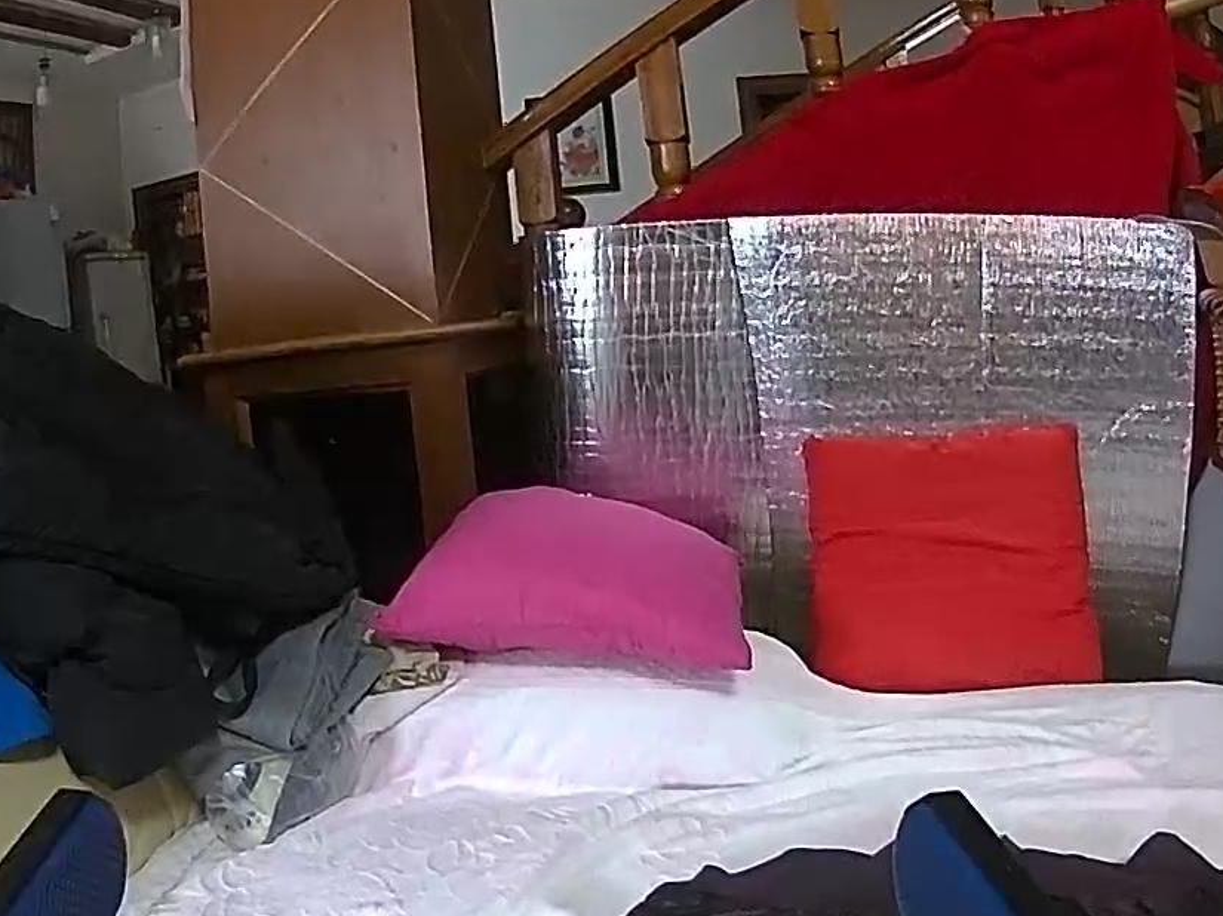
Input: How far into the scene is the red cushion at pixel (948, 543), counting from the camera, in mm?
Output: 1083 millimetres
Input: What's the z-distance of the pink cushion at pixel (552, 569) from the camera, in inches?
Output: 37.9 inches
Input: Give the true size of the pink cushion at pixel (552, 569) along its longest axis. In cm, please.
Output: 35.8 centimetres
